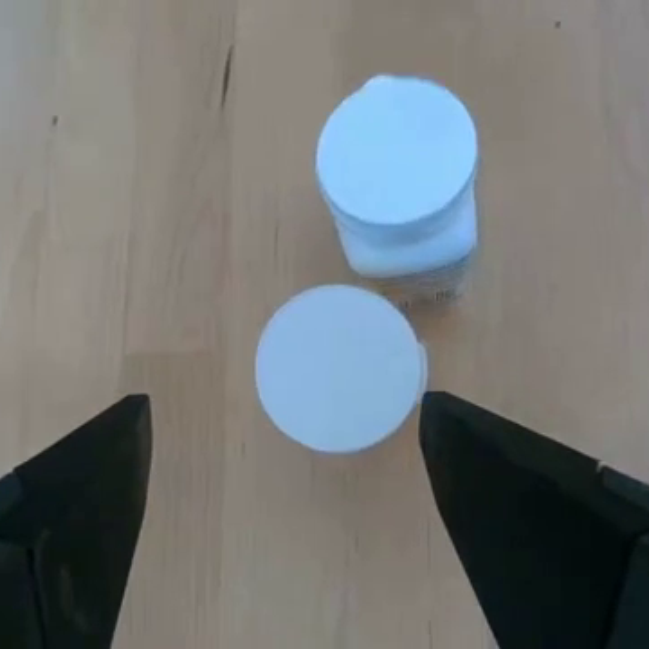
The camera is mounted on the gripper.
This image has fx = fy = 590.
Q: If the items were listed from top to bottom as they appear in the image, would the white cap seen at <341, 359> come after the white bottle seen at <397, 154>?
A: yes
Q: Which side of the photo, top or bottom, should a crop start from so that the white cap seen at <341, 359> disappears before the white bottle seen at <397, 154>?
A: bottom
